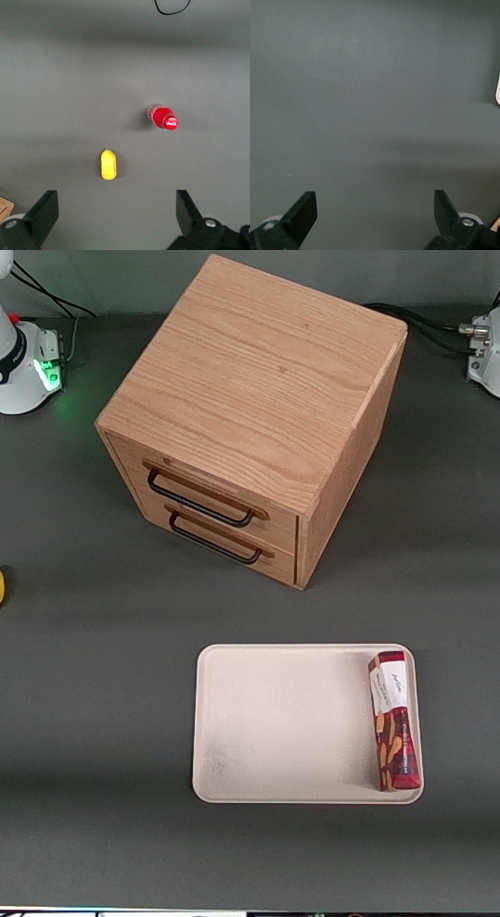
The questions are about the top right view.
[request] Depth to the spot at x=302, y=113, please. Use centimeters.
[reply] 56.0 cm from the camera.
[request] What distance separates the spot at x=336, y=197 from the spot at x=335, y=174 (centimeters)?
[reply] ~7.3 cm
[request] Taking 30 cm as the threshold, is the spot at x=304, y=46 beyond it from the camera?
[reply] yes
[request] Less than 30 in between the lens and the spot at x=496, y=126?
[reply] yes
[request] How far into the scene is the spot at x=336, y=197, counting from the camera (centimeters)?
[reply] Looks like 60.3 cm.
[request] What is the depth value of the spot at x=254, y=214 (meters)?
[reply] Its depth is about 0.631 m.
